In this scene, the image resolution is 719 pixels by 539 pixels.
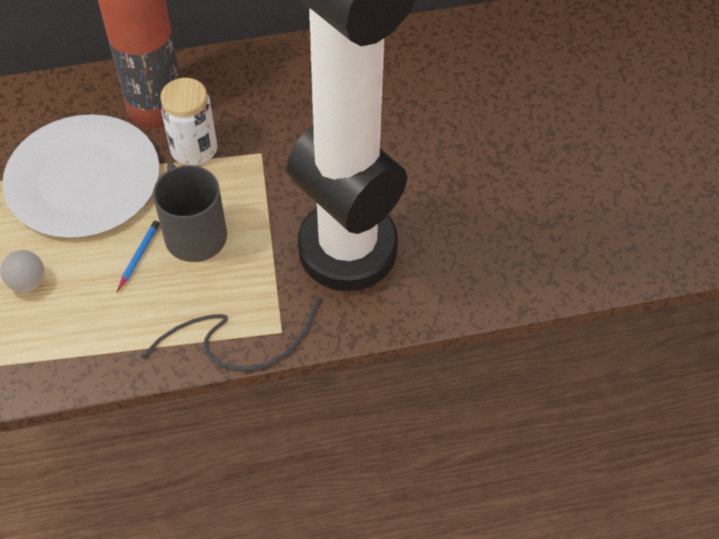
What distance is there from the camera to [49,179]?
1.619 meters

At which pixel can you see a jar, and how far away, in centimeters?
(188,121), 155.2 centimeters

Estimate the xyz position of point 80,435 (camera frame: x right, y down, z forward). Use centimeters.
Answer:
(-60.5, 36.0, 243.7)

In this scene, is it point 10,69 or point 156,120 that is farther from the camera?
point 10,69

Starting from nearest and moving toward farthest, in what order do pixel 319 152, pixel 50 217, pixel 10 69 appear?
pixel 319 152
pixel 50 217
pixel 10 69

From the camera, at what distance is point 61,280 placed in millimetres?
1529

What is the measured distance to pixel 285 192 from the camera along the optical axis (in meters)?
1.611

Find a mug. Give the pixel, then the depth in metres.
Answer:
(187, 200), 1.566 metres

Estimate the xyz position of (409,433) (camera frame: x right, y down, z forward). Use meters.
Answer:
(0.107, 0.356, 2.439)

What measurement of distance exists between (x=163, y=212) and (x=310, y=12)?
408 mm

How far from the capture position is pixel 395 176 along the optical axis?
1.382 m

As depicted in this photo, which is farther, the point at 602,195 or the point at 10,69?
the point at 10,69

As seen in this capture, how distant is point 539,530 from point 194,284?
1.120 metres

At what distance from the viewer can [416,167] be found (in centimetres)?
163.7

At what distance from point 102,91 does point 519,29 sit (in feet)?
2.164

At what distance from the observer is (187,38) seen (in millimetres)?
1919

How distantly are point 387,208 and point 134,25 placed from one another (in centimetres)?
42.6

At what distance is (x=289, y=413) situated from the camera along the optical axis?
246.6 cm

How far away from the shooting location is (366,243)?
4.882 ft
